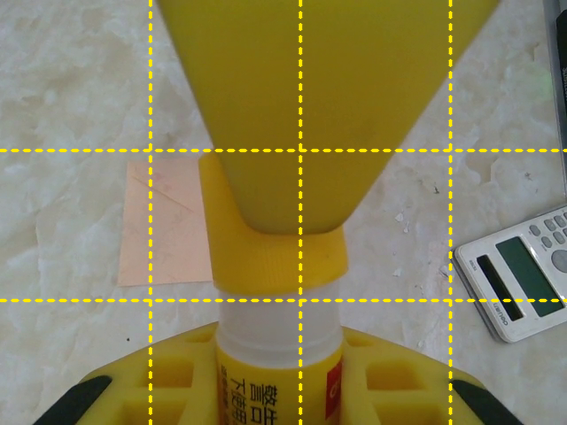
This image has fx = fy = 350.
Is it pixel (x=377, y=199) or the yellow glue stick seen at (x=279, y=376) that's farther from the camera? Pixel (x=377, y=199).
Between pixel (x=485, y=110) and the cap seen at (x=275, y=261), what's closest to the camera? The cap seen at (x=275, y=261).
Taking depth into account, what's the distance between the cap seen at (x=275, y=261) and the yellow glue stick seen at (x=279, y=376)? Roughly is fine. About 2 cm.
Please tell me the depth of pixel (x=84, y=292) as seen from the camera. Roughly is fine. About 27 cm.
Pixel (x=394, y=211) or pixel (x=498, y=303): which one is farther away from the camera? Pixel (x=394, y=211).
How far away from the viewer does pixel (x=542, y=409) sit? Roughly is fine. About 25 cm.
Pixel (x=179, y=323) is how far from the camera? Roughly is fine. About 26 cm.
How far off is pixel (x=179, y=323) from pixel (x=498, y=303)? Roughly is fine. About 24 cm.
